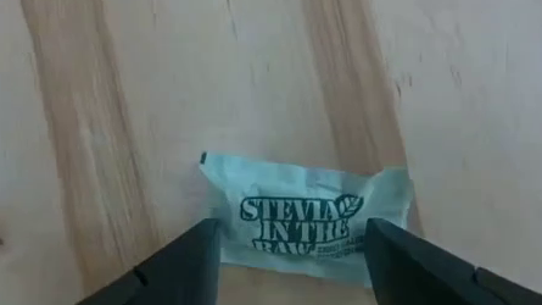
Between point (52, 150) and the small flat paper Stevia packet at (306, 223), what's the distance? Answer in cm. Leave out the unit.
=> 7.5
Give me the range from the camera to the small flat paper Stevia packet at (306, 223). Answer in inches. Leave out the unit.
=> 4.0
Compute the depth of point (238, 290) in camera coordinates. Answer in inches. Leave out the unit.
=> 4.2
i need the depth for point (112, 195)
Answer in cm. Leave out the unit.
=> 11.1
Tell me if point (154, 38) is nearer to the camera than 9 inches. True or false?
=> true
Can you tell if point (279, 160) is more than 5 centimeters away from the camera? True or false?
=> true
